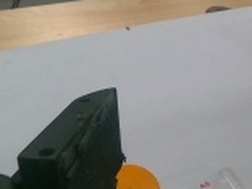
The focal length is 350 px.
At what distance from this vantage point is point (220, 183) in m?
0.170

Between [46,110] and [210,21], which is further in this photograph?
[210,21]

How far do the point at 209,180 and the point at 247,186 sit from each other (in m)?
0.095

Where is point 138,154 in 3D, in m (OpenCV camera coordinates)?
(0.010, 0.045, 0.269)

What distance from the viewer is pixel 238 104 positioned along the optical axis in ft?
1.025

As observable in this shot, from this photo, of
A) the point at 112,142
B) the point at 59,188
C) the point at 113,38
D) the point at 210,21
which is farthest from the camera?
the point at 210,21

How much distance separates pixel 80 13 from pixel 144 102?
0.184 m

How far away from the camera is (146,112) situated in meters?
0.301

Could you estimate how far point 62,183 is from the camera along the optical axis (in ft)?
0.223

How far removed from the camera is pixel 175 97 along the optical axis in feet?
1.036

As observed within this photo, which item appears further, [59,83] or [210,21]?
[210,21]

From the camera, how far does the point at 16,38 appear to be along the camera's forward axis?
0.404m

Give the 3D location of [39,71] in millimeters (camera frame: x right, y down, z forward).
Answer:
(-73, -20, 334)

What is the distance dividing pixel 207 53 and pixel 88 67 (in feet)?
0.404

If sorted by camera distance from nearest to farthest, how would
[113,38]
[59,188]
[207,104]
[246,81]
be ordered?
[59,188] < [207,104] < [246,81] < [113,38]

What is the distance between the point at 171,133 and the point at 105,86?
0.077 m

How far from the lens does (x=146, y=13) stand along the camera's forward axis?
45.6 cm

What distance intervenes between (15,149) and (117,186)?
6.99 inches

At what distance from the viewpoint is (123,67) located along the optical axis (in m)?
0.344

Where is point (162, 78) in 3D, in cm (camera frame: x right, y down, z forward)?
(3.5, -1.5, 33.5)

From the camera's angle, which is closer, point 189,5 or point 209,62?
point 209,62

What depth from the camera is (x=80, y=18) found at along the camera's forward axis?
0.438 metres

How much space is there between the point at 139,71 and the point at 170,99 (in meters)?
0.045
